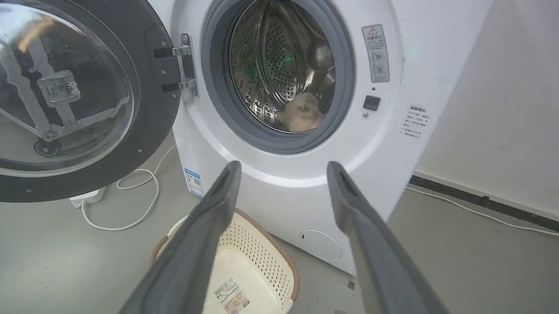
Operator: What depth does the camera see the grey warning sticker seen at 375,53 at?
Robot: 31.2 cm
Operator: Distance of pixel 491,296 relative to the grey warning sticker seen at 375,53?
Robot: 74.0 cm
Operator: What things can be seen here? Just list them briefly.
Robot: Washing machine, open round door, pale soft item in the drum, basket, white cables, stickers, gripper fingers
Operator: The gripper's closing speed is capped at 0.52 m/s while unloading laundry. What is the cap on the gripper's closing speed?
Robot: The gripper's closing speed is capped at 0.52 m/s.
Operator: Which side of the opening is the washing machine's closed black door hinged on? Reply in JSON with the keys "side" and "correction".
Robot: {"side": "left", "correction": "The door is open, not closed."}
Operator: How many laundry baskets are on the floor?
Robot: There is one laundry basket on the floor.
